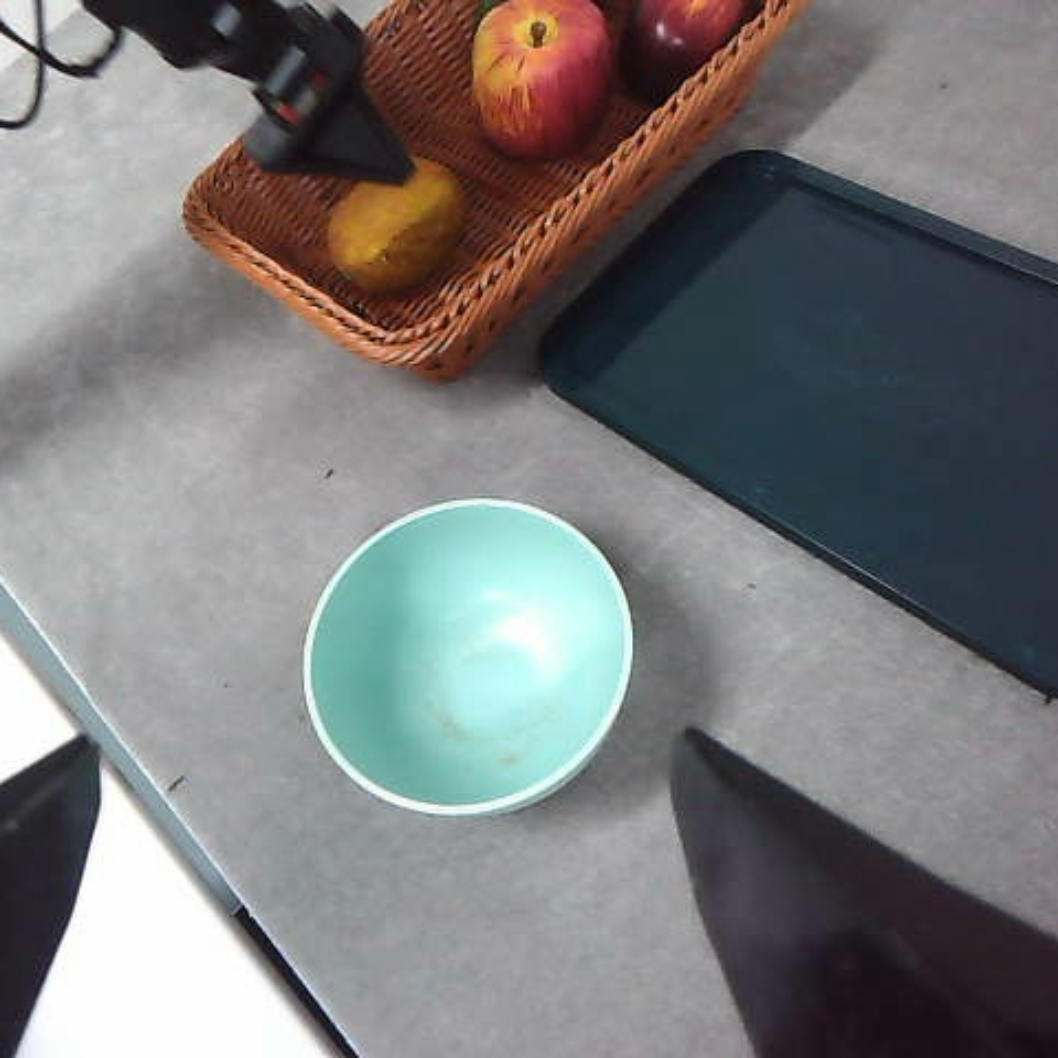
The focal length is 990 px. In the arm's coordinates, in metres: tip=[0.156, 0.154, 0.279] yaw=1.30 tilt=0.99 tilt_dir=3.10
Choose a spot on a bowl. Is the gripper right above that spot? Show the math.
Bowl: at (468, 655)
Going straight down, the gripper lands at: (636, 1031)
Offset right in the picture: about -0.048 m
Offset up in the picture: about 0.139 m
Picture right, in the arm's axes = (cos(yaw), sin(yaw)) = (cos(1.30), sin(1.30)) = (0.267, 0.964)
Picture up, in the arm's axes = (-sin(yaw), cos(yaw)) = (-0.964, 0.267)
Move = offset right * picture right + offset up * picture up = -0.048 * (0.267, 0.964) + 0.139 * (-0.964, 0.267) = (-0.147, -0.009) m
Target = tip + move = (0.156, 0.154) + (-0.147, -0.009) = (0.009, 0.145) m
Distance to move = sqrt((-0.147)^2 + (-0.009)^2) = 0.147 m
Lined up (within 0.02 m)? 0.147 >= 0.02, so no
